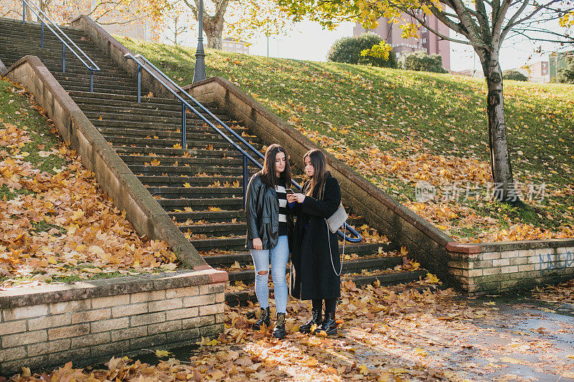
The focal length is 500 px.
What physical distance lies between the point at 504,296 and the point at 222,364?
173 inches

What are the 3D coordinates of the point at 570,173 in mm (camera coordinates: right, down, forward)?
(7091, -439, 12547)

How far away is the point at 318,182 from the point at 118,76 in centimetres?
1002

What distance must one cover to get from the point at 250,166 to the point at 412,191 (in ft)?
10.3

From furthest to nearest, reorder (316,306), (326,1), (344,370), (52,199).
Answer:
1. (326,1)
2. (52,199)
3. (316,306)
4. (344,370)

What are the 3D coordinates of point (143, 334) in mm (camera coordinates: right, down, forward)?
(-1279, 1273, 4465)

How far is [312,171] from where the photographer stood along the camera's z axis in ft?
16.5

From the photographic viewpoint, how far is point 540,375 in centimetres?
386

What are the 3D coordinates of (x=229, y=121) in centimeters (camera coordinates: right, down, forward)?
(-129, -154, 1120)

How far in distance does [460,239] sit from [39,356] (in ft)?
20.0

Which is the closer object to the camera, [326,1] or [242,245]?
[242,245]

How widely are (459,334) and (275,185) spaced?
2.34 m

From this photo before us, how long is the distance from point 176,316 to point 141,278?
0.48m

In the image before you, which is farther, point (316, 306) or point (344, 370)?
point (316, 306)

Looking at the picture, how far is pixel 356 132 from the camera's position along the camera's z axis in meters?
12.1

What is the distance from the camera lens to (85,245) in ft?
18.2

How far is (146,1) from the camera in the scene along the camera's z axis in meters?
27.6

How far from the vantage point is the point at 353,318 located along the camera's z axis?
5535 mm

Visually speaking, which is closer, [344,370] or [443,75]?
[344,370]

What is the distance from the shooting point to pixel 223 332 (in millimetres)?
4918

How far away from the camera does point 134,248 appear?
5.62m

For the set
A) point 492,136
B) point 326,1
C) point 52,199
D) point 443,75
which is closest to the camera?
point 52,199

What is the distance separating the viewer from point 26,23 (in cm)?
1672
